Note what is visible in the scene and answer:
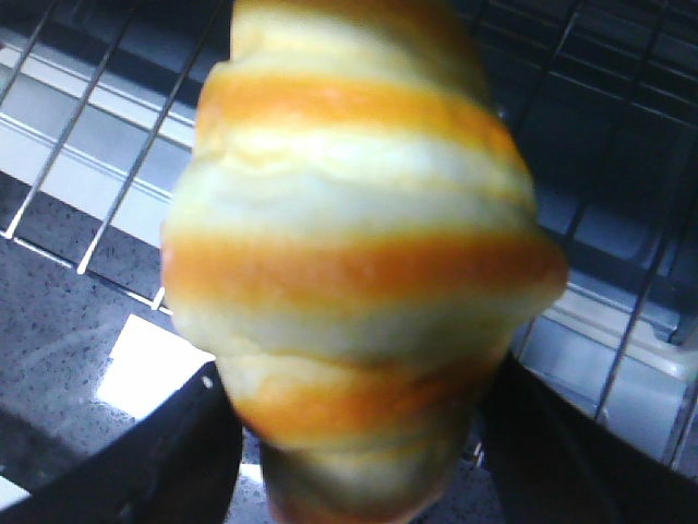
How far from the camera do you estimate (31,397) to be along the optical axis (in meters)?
0.21

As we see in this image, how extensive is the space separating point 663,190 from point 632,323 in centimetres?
5.4

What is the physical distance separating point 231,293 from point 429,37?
0.185ft

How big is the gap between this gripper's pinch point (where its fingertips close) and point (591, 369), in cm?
9.5

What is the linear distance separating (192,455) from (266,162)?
0.05 metres

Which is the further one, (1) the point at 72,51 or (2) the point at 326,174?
(1) the point at 72,51

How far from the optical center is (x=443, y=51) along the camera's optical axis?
9.7 centimetres

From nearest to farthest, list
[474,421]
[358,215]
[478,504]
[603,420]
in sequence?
[358,215] → [474,421] → [603,420] → [478,504]

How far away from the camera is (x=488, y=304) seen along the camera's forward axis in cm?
9.1

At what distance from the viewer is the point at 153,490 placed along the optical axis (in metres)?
0.07

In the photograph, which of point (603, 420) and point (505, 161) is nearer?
point (505, 161)

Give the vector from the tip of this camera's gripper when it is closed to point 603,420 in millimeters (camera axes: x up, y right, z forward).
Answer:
(-21, 77, 51)

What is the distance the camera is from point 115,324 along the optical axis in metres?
0.21

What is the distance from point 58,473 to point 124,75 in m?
0.15

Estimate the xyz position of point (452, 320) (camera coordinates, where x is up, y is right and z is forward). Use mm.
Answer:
(-12, 18, 90)

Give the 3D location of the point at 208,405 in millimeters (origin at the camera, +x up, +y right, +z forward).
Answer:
(-27, -24, 94)

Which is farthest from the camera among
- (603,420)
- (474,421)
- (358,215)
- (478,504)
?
(478,504)

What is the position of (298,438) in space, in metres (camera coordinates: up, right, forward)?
(-0.033, -0.008, 0.094)

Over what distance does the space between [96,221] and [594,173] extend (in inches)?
7.72

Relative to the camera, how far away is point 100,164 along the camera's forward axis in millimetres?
193

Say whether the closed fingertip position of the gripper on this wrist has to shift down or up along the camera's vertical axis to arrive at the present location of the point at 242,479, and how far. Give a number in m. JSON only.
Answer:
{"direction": "down", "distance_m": 0.053}

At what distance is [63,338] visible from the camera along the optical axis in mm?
215

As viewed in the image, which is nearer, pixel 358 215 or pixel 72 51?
pixel 358 215

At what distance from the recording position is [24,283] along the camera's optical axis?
0.22 m

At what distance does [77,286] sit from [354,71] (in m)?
0.17

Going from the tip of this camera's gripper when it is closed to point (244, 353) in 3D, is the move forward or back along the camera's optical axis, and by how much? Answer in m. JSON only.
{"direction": "back", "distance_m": 0.022}

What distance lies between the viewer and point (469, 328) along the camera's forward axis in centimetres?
9.2
